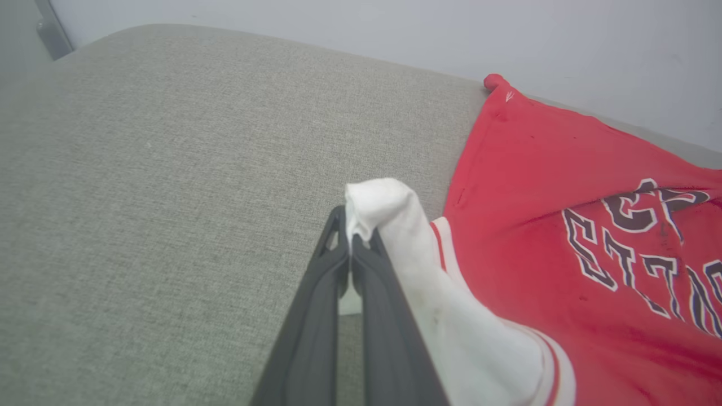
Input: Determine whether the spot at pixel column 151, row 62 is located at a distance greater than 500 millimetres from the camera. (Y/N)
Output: N
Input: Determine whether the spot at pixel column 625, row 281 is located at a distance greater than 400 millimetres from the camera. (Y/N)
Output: N
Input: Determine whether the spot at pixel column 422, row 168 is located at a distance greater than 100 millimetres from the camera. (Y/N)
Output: Y
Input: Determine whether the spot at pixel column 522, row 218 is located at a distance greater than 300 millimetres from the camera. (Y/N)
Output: N
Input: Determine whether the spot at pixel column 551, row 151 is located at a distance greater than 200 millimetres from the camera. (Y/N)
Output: Y
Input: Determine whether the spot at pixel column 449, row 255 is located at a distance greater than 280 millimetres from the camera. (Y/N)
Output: N
